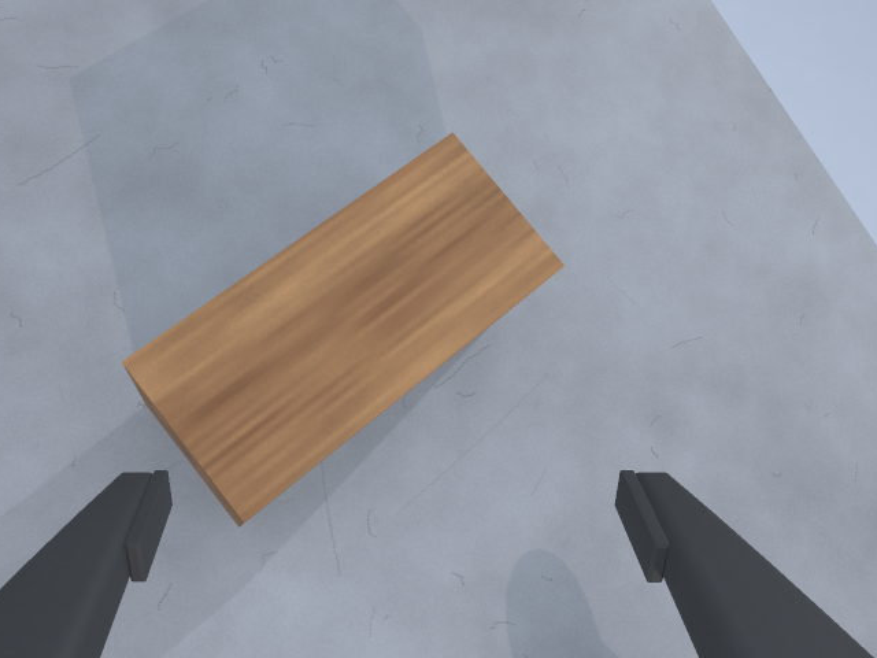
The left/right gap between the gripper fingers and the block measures 13 millimeters left.
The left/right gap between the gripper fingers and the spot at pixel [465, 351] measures 31 millimeters right.
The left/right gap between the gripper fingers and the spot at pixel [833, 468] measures 175 millimeters right.
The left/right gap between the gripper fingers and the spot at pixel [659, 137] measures 116 millimeters right.
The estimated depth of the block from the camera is 222 millimeters.
